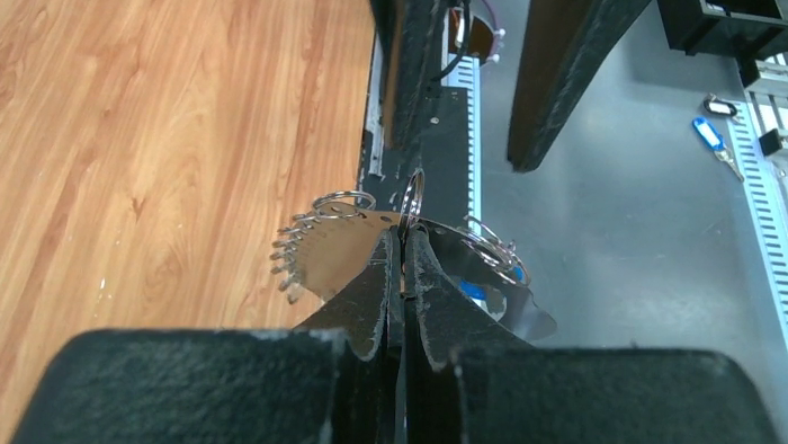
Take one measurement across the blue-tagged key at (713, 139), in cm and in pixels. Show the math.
Physical span ≈ 9.4 cm
Opposite edges: (697, 117), (743, 179)
Span in the image = √((743 - 697)² + (179 - 117)²) = 77 px
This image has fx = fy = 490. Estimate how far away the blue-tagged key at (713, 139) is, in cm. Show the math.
Depth = focal length · physical span / span in the image = 490 · 9.4 / 77 = 59.8 cm
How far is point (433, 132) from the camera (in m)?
0.542
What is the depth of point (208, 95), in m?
0.518
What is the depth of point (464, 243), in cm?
15.4
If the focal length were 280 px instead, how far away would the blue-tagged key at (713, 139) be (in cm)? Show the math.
Depth = focal length · physical span / span in the image = 280 · 9.4 / 77 = 34.2 cm
